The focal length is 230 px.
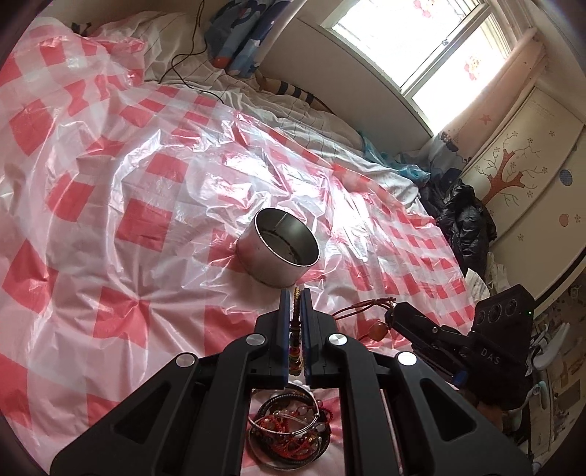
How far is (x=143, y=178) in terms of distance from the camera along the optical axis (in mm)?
233

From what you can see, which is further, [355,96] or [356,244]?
[355,96]

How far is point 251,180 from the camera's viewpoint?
0.40m

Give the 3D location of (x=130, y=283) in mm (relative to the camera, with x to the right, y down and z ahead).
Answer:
(-156, 44, 176)

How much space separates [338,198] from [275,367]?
53.3 centimetres

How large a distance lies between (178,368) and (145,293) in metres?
0.16

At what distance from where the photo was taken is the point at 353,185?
0.68 metres

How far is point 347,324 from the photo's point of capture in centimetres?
28.4

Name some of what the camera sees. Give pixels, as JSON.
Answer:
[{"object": "round silver metal tin", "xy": [282, 252]}]

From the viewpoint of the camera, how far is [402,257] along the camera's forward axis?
1.731ft

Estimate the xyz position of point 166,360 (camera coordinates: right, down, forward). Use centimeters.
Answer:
(-10.5, 10.2, 14.9)

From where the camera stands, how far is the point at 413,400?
0.05m

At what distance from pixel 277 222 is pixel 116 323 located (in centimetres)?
24.3

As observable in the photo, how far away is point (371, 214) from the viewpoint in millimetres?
637

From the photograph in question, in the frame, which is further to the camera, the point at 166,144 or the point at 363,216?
the point at 363,216

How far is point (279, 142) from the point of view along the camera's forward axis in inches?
22.95

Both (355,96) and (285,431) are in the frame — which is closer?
(285,431)

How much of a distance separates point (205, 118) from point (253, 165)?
172mm
